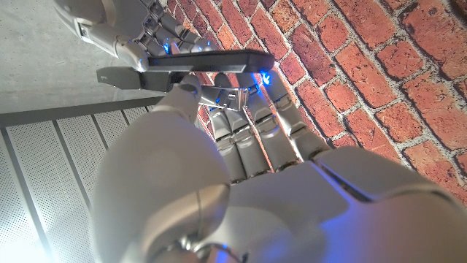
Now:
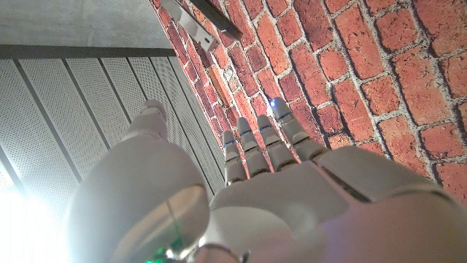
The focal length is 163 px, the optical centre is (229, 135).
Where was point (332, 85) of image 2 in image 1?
[344, 115]
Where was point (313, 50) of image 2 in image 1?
[318, 86]
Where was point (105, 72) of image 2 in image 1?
[126, 121]
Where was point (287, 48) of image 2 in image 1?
[292, 86]
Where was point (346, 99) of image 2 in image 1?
[361, 129]
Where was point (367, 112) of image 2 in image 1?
[388, 140]
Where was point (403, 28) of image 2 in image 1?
[407, 58]
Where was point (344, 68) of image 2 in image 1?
[354, 99]
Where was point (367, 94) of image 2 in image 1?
[383, 122]
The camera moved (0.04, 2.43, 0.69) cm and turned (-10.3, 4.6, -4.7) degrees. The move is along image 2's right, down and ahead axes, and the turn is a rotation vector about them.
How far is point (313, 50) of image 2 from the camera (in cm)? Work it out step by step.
In image 1: (318, 86)
Lens distortion: small, but non-square pixels can throw off triangulation
Estimated depth ≈ 49.5 cm
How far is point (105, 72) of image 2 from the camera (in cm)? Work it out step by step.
In image 1: (126, 121)
Lens distortion: small, but non-square pixels can throw off triangulation
Estimated depth ≈ 118.9 cm
